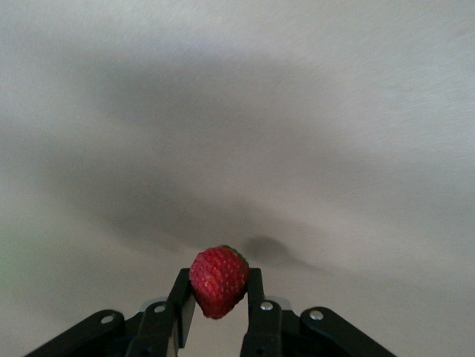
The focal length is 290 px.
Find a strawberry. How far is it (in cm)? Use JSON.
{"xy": [220, 269], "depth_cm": 13.6}
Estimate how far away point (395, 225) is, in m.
0.159
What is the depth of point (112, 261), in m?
0.218
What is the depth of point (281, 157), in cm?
16.1
